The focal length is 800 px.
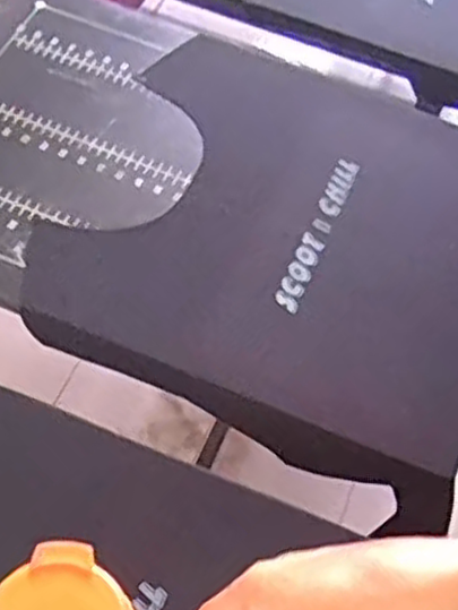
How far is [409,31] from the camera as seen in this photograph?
3.416 feet

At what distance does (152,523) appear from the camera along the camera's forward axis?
587 mm

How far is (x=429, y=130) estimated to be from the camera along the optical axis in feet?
2.90

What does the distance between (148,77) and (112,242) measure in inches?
8.62

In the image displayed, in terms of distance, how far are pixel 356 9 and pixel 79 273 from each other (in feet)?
1.79

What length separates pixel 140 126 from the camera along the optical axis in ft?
2.79

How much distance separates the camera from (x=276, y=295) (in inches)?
29.36

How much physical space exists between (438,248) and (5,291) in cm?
41.6

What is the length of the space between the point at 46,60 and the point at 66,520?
521 millimetres

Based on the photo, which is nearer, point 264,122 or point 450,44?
point 264,122

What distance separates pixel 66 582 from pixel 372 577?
0.13 meters

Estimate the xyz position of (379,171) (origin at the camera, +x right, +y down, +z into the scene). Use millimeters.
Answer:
(150, -130, 842)

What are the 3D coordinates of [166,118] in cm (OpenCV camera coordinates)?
(-6.5, -18.7, 86.0)

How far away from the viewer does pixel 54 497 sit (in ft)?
1.94

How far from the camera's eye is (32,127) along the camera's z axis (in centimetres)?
82.8

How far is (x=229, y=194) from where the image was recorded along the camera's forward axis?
81.9cm

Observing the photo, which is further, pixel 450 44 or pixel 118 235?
pixel 450 44

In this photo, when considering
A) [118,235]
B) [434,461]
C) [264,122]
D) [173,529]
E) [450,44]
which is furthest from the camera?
[450,44]

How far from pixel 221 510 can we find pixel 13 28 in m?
0.58

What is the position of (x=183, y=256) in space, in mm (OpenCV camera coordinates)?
(-43, -44, 769)

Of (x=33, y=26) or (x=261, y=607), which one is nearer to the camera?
(x=261, y=607)

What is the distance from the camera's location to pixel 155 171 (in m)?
0.81

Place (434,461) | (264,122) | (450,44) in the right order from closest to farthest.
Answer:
(434,461)
(264,122)
(450,44)
